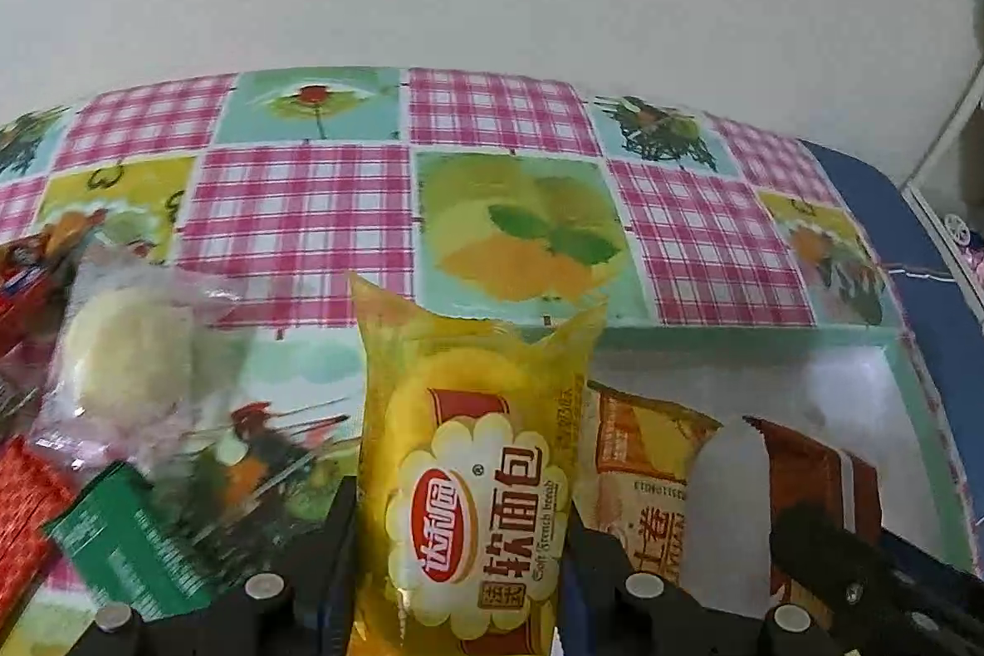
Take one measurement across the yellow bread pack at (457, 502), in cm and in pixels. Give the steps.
Physical span ~ 4.1 cm
Edge pixels: (359, 494), (568, 512)
Apparent span = sqrt((568 - 359)**2 + (512 - 494)**2) = 210 px
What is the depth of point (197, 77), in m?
0.298
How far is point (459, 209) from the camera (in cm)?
26.1
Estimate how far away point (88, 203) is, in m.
0.241
